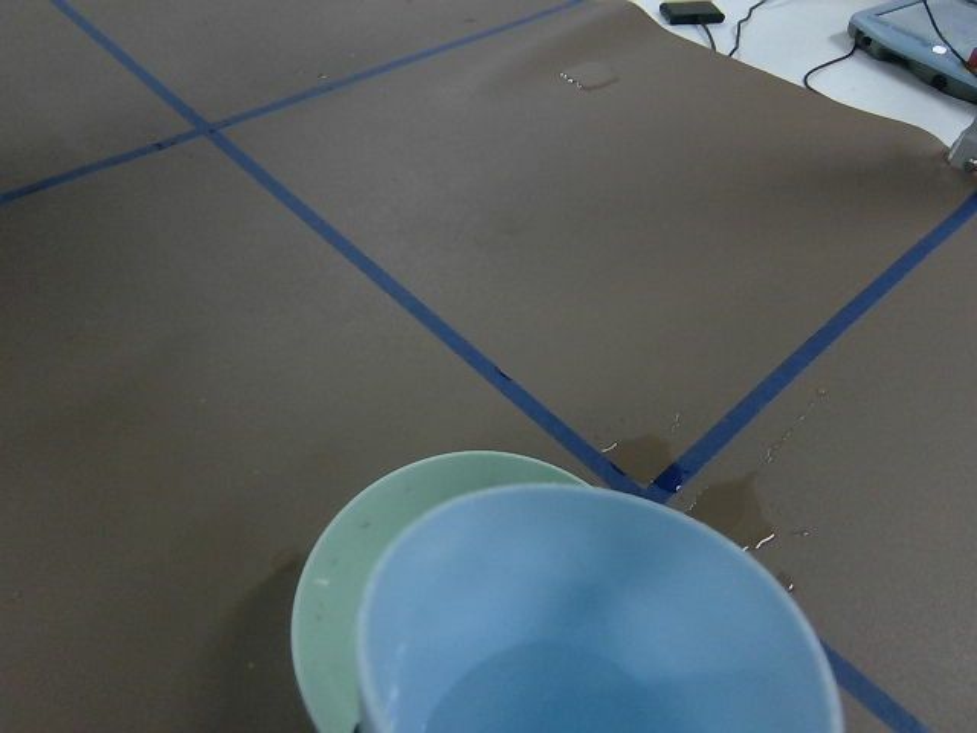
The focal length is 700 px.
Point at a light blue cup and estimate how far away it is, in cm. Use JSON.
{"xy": [530, 610], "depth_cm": 15.9}
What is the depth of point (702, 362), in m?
0.362
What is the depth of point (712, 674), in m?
0.150
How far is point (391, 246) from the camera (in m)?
0.418
